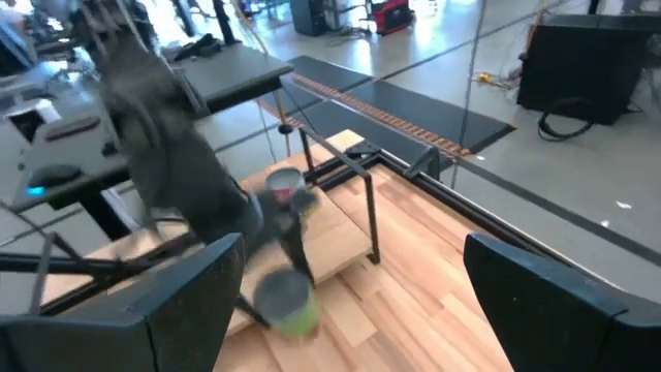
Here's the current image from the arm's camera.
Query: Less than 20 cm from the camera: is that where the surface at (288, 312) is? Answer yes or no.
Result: No.
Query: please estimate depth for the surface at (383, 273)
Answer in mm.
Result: ~532 mm.
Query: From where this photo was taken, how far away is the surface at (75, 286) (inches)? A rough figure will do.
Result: ~24 in.
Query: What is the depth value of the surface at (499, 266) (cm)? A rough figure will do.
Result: ~9 cm.
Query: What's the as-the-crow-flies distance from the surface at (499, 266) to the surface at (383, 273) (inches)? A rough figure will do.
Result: ~18 in.
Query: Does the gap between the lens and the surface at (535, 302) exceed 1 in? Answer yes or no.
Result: Yes.
